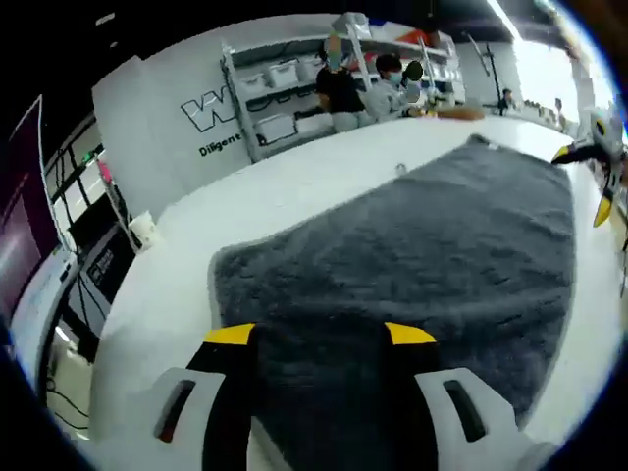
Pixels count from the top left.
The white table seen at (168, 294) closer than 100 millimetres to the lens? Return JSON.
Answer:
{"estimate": false}
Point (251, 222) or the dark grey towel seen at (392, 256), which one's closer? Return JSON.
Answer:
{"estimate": "dark grey towel seen at (392, 256)"}
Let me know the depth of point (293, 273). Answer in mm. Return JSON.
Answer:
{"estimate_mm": 200}
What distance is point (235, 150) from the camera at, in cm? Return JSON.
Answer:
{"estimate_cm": 225}
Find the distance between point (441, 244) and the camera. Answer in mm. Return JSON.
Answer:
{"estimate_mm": 173}
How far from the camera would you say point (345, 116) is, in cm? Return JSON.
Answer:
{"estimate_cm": 173}
